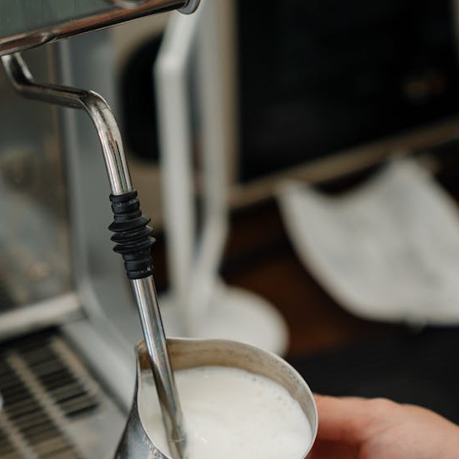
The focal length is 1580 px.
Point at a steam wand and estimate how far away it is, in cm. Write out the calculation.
Pixel: (121, 231)
Edges: (16, 53), (184, 455)
Size in pixels = √((184 − 16)² + (455 − 53)²) = 436 px
Actual size ≈ 18.9 cm
Depth = focal length × actual size ÷ size in pixels = 1580 × 18.9 ÷ 436 = 68.5 cm
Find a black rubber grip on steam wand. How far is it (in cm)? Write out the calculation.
Pixel: (132, 234)
Edges: (123, 193), (141, 278)
Size in pixels = √((141 − 123)² + (278 − 193)²) = 87 px
Actual size ≈ 3.7 cm
Depth = focal length × actual size ÷ size in pixels = 1580 × 3.7 ÷ 87 = 67.2 cm
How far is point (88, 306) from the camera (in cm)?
98.2
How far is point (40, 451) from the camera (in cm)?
88.7
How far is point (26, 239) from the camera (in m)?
0.96
